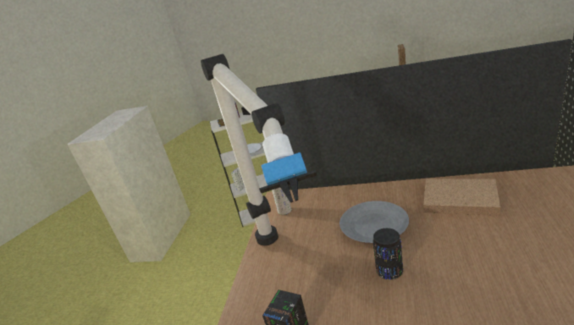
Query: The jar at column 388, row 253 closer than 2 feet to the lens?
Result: no
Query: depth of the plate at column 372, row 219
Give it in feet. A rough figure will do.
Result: about 4 feet
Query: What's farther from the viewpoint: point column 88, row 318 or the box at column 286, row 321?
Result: point column 88, row 318
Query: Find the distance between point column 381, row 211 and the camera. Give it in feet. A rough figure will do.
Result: about 4 feet
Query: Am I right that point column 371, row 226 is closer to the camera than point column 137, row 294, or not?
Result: yes
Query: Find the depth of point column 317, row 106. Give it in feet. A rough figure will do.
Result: about 5 feet
